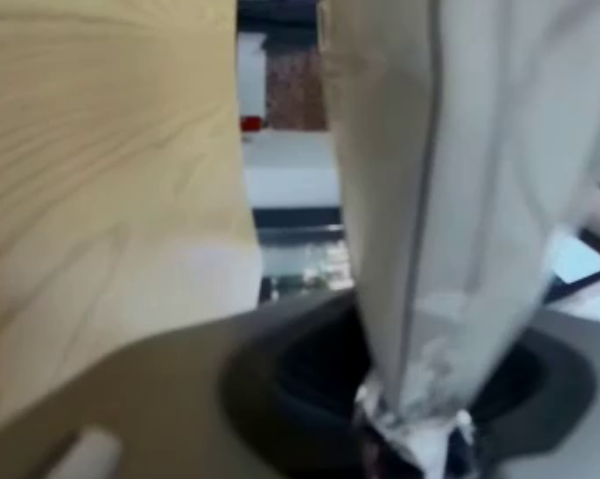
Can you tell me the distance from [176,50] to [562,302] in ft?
4.51

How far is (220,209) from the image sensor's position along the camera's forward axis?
426 millimetres

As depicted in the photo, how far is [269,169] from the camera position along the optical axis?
1.50 m

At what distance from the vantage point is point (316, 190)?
5.073 ft

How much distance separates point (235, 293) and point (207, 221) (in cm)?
15.7

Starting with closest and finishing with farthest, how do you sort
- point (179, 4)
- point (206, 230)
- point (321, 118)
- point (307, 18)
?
1. point (179, 4)
2. point (206, 230)
3. point (307, 18)
4. point (321, 118)

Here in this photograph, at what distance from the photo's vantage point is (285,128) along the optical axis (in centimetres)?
241.9

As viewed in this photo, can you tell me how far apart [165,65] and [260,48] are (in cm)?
233.0

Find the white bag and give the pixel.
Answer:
(471, 58)

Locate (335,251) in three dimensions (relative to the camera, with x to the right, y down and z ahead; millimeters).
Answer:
(215, 79, 1671)

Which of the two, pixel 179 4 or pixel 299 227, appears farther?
pixel 299 227

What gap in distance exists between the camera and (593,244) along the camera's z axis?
3.311 ft

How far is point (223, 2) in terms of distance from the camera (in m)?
0.32

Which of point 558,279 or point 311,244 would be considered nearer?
point 558,279

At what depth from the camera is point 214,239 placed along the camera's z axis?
404 millimetres

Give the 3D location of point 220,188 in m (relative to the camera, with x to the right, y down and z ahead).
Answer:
(-0.124, -0.073, 0.422)

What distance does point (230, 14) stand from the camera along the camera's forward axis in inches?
13.98

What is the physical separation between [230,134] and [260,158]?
1268 mm
